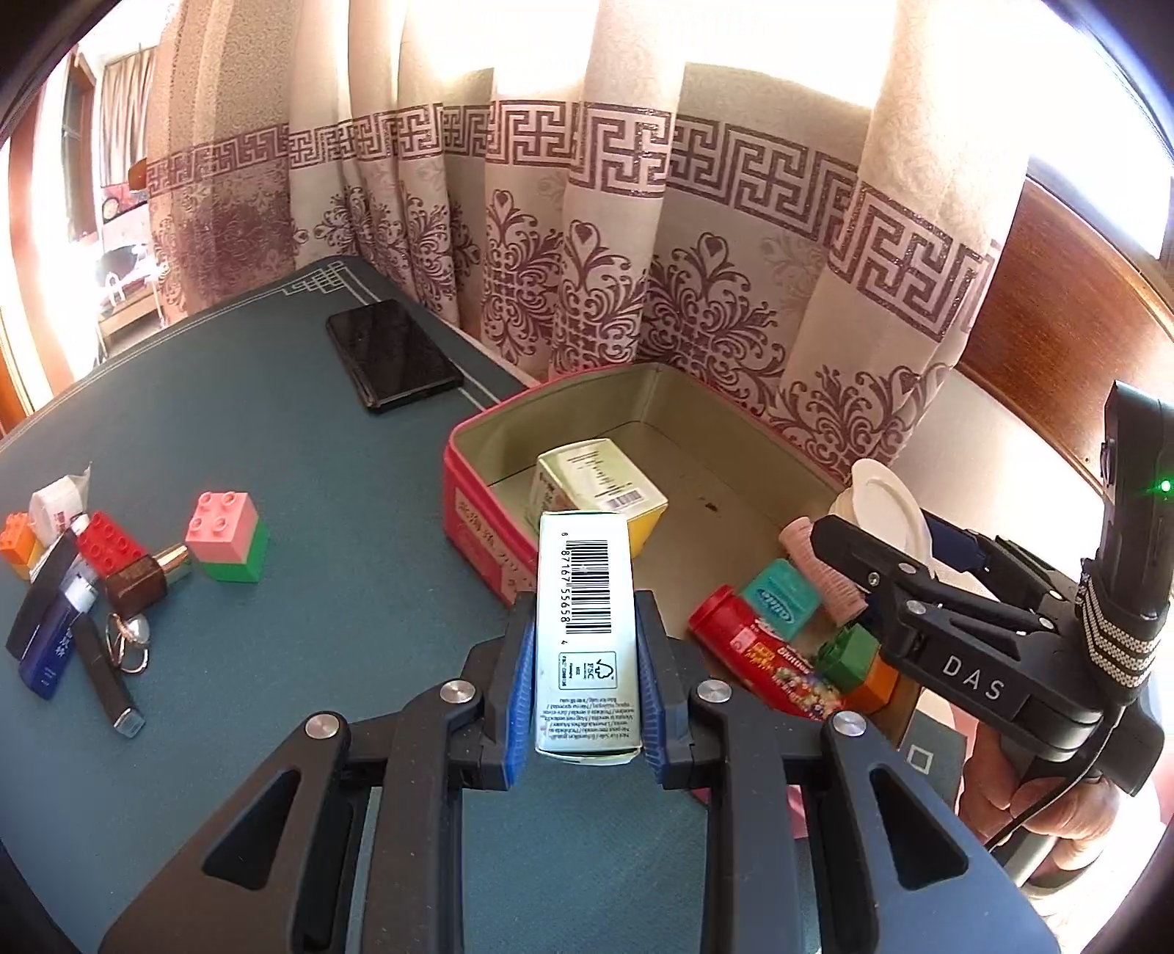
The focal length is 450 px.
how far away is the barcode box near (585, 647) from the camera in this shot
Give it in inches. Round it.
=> About 4in from the camera.
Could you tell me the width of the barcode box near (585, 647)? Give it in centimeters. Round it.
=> Something like 2cm.
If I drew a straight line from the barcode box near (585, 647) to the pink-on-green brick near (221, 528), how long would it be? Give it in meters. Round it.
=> The distance is about 0.19m.
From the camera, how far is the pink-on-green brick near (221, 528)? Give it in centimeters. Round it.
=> About 17cm.
